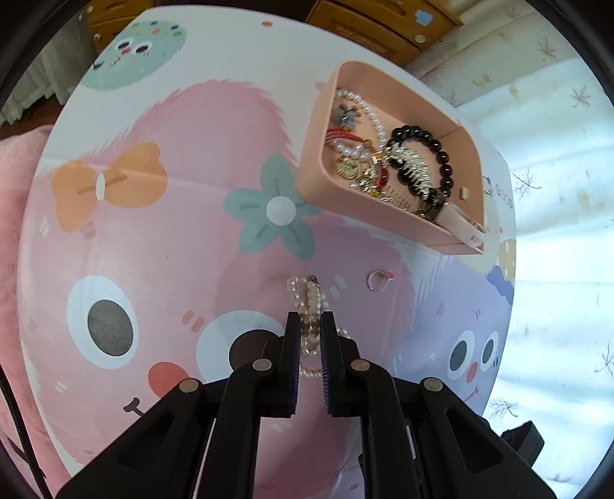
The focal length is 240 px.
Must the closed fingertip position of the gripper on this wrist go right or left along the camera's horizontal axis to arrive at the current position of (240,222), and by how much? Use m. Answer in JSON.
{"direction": "left", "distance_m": 0.043}

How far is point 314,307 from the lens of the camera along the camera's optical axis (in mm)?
141

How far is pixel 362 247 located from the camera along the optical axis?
0.603 feet

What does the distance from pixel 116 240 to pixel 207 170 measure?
0.080 meters

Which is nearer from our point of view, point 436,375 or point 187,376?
point 187,376

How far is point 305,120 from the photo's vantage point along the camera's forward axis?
16.9cm

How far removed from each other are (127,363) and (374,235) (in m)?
0.216

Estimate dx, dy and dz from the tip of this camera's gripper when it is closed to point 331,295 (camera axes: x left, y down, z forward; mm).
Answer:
(-19, -9, 43)

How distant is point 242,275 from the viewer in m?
0.152

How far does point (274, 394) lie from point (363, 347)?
0.130 meters

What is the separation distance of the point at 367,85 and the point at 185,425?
0.828 feet

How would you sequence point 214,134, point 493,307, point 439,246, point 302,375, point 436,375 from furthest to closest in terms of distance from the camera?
point 493,307 → point 436,375 → point 439,246 → point 302,375 → point 214,134

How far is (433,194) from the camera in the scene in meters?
0.188

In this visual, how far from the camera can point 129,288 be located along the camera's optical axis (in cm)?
12.5

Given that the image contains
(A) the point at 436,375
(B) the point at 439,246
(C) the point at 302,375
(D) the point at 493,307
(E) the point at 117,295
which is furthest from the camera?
(D) the point at 493,307

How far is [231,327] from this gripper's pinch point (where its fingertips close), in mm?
54

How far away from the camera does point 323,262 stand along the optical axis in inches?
6.77

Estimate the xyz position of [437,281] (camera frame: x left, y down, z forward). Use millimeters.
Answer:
(-135, 22, 216)

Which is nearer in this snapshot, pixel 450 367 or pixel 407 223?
pixel 407 223

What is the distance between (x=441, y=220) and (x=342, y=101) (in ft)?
0.443

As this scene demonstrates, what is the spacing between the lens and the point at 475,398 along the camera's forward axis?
0.874ft

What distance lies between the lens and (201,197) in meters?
0.143

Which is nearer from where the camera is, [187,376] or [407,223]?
[187,376]

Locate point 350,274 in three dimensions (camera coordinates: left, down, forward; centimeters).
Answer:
(-3.4, 1.1, 18.0)

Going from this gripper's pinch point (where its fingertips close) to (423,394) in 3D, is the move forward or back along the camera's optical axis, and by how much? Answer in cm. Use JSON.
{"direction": "back", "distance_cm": 6.9}

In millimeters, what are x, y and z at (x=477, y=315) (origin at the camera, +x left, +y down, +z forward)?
(-229, 74, 249)

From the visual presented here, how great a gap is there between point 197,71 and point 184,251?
15.5cm
